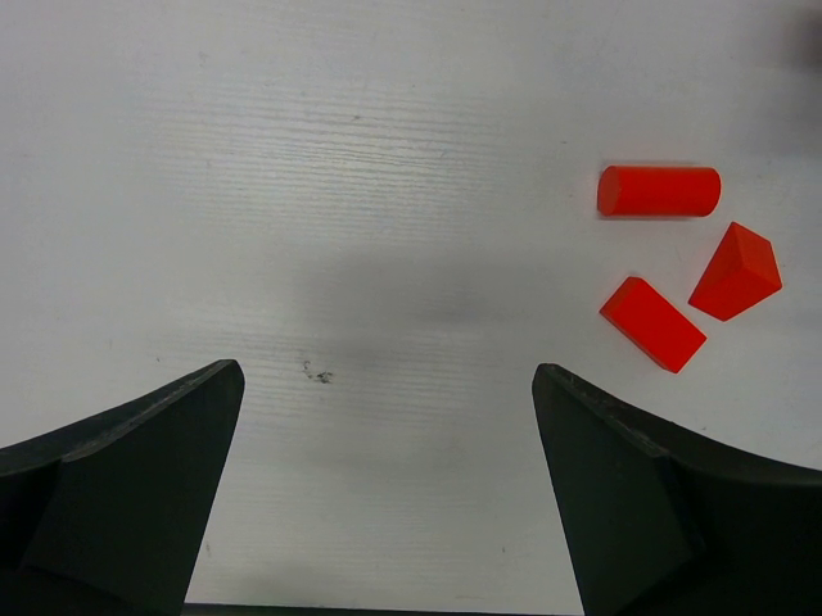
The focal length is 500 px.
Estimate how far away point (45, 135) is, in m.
0.233
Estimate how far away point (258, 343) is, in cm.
25.6
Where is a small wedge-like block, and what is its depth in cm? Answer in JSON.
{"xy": [637, 311], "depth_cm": 25.3}
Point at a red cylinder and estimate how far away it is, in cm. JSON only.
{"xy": [632, 191], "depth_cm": 23.1}
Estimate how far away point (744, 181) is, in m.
0.256
